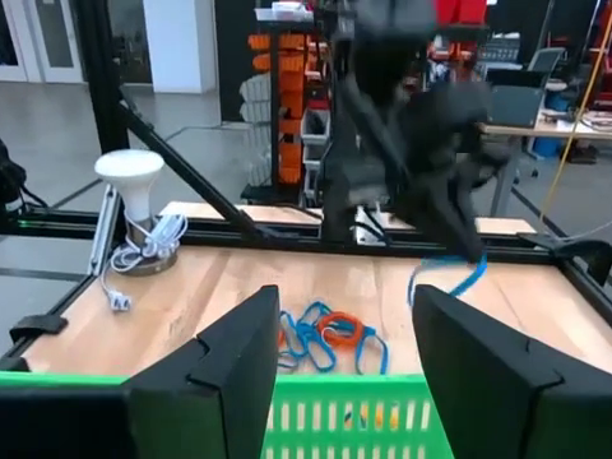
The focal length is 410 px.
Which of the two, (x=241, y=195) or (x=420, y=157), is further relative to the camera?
(x=241, y=195)

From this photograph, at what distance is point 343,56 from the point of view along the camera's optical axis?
37.1cm

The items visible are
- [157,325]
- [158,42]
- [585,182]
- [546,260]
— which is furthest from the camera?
[158,42]

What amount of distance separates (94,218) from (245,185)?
7.617ft

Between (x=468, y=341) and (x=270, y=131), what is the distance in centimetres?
267.2

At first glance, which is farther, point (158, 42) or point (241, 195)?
point (158, 42)

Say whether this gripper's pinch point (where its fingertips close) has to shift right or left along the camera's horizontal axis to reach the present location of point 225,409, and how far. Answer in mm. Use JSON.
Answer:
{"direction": "left", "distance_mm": 22}

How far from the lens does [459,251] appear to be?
0.334m

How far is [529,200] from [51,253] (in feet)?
10.960

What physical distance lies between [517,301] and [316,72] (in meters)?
2.127

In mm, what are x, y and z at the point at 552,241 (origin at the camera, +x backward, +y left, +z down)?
(-706, -427, 21)

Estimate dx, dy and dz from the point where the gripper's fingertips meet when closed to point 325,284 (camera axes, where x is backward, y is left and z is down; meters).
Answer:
(-0.506, -0.019, 0.064)

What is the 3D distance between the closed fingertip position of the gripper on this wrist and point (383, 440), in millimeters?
115

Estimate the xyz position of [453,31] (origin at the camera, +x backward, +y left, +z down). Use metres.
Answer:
(-1.966, -0.709, -0.954)

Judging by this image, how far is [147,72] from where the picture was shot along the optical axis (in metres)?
5.228

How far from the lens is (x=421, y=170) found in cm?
33.1

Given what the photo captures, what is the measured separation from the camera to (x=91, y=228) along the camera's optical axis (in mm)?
725

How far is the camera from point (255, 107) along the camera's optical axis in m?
2.640

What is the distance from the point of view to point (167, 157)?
643mm

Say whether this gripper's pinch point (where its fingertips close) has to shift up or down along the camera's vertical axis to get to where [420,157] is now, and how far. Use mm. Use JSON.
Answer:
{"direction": "up", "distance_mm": 77}

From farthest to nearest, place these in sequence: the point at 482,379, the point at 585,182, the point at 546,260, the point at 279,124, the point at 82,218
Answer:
the point at 585,182 > the point at 279,124 > the point at 82,218 > the point at 546,260 > the point at 482,379

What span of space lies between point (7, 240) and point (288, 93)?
1.907 meters

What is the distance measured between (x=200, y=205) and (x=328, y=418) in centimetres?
68.8

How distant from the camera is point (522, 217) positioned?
9.587 feet

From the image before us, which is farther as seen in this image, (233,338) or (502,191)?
(502,191)

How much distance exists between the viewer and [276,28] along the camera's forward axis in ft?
7.794

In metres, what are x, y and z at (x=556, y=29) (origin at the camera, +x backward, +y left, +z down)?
(-3.799, -2.337, -1.862)
